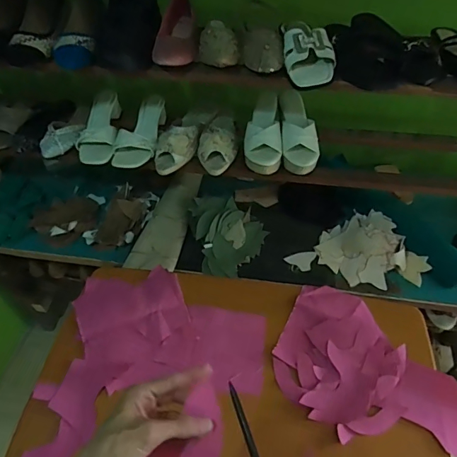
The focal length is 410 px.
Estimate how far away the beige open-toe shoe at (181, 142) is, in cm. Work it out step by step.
Opposite edges: (197, 108), (160, 175)
True size across the line of sight ≈ 18.3 cm
Apparent size = √((197 - 160)² + (175 - 108)²) = 77 px
Distance = focal length × true size / apparent size = 410 × 18.3 / 77 = 97.4 cm
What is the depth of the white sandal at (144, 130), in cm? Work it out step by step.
Opposite edges: (152, 95), (127, 168)
True size across the line of sight ≈ 18.9 cm
Apparent size = √((152 - 127)² + (168 - 95)²) = 77 px
Distance = focal length × true size / apparent size = 410 × 18.9 / 77 = 100.6 cm
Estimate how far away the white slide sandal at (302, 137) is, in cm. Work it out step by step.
Opposite edges: (295, 90), (301, 175)
True size across the line of sight ≈ 19.8 cm
Apparent size = √((301 - 295)² + (175 - 90)²) = 85 px
Distance = focal length × true size / apparent size = 410 × 19.8 / 85 = 95.5 cm
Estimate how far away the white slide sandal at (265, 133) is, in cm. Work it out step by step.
Opposite edges: (261, 93), (266, 175)
True size across the line of sight ≈ 19.2 cm
Apparent size = √((266 - 261)² + (175 - 93)²) = 82 px
Distance = focal length × true size / apparent size = 410 × 19.2 / 82 = 96.0 cm
